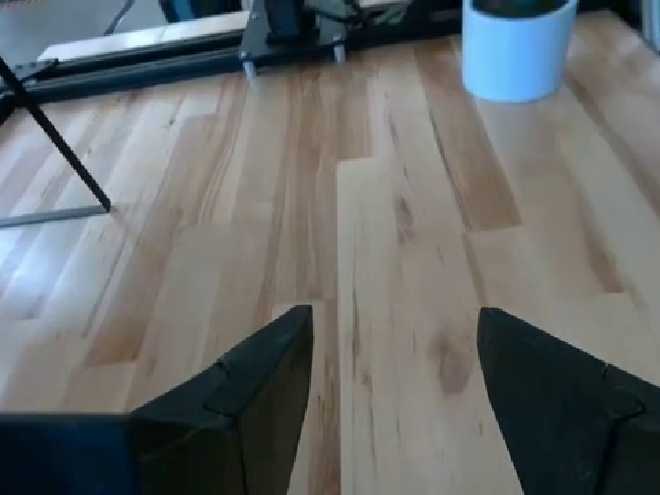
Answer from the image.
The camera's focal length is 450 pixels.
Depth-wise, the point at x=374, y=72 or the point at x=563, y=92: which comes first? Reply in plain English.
Comparing how far the point at x=374, y=72 and the point at x=563, y=92 are from the camera, the nearer is the point at x=563, y=92.

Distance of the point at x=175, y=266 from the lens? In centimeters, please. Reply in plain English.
Looking through the camera, the point at x=175, y=266 is about 35.3cm away.

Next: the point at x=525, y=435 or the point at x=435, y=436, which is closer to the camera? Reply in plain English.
Comparing the point at x=525, y=435 and the point at x=435, y=436, the smaller distance from the camera belongs to the point at x=525, y=435.

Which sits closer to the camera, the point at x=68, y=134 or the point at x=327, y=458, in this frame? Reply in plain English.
Of the point at x=68, y=134 and the point at x=327, y=458, the lower depth value goes to the point at x=327, y=458.

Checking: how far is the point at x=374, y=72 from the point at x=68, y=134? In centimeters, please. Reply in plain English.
A string stretched from the point at x=374, y=72 to the point at x=68, y=134 would measure 35.8cm.

